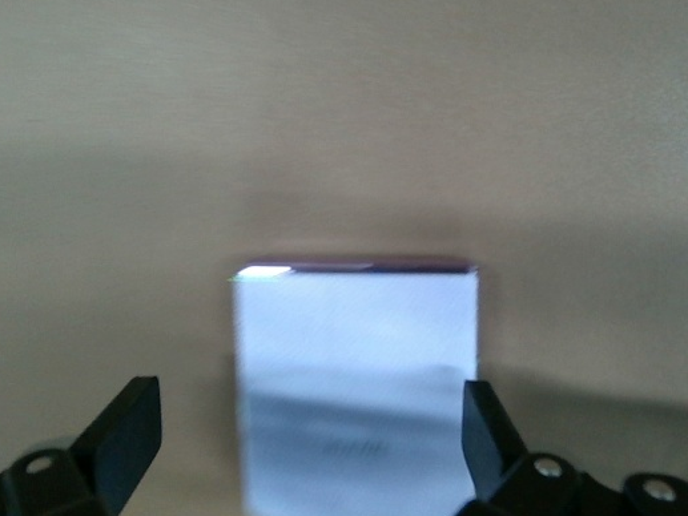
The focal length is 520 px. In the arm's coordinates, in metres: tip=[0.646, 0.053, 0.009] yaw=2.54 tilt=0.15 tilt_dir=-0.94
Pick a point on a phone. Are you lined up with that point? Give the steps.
Phone: at (357, 350)
Spot straight below the gripper: (319, 387)
Error right in the image ≈ 0.013 m
Error up in the image ≈ 0.013 m
Image right, in the arm's axes = (cos(yaw), sin(yaw)) = (cos(2.54), sin(2.54)) = (-0.824, 0.566)
Image up, in the arm's axes = (-sin(yaw), cos(yaw)) = (-0.566, -0.824)
Move = error right * image right + error up * image up = 0.013 * (-0.824, 0.566) + 0.013 * (-0.566, -0.824) = (-0.018, -0.003) m
New position = tip + move = (0.646, 0.053) + (-0.018, -0.003) = (0.628, 0.050) m
Length of the move = sqrt((-0.018)^2 + (-0.003)^2) = 0.018 m
Lined up (within 0.02 m)? 0.018 < 0.02, so yes
